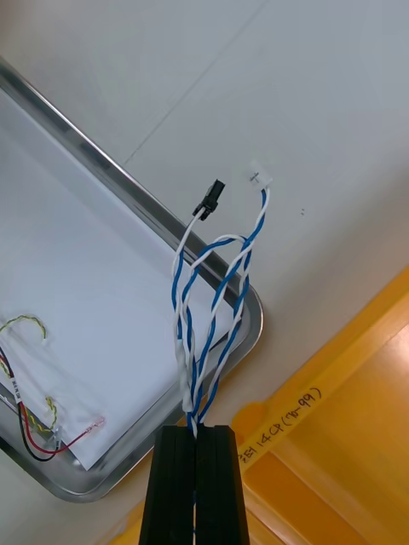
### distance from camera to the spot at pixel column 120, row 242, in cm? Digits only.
29.7

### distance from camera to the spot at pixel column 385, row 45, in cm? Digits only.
26.5

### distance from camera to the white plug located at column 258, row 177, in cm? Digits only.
28.4

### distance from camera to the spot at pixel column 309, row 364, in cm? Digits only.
28.0

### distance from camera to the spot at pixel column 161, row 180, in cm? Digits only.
29.1

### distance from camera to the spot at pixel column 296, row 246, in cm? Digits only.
28.8

